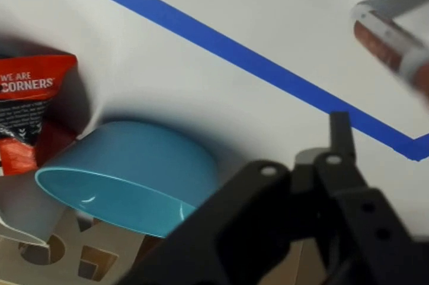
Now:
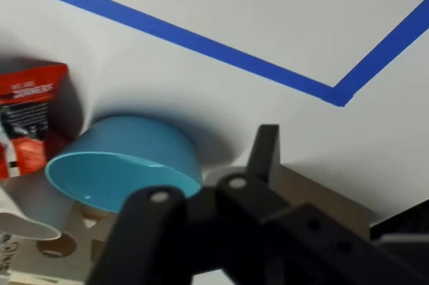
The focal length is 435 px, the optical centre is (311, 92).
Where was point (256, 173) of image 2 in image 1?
on the gripper
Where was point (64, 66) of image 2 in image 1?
[72, 57]
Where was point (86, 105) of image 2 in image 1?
[94, 103]
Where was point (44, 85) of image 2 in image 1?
[42, 79]
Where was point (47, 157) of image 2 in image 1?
[37, 162]
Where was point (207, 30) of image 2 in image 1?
[265, 48]
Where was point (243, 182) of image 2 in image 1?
on the gripper
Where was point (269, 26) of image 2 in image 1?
[353, 57]
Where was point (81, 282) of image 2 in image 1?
out of view
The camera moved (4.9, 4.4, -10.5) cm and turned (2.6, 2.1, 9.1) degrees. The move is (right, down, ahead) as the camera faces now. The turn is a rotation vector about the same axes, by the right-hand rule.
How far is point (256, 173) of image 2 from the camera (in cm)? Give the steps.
In image 1: it moves with the camera, so can't triangulate
Depth by eye ≈ 12.5 cm
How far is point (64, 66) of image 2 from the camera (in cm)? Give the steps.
In image 1: (72, 57)
Lens distortion: small
With the camera's turn undone = (72, 57) rotated by (-2.6, -2.1, -9.1) degrees = (50, 116)
Disparity in y = 116 - 66 = 50 px
Pixels from centre = 116 - 92 = 24 px
Depth = (focal length · move down - pixels from centre · move ahead) / disparity = (435 · 4.4 - 24 · (-10.5)) / 50 = (1914 - (-252)) / 50 = 2166 / 50 = 43.3 cm
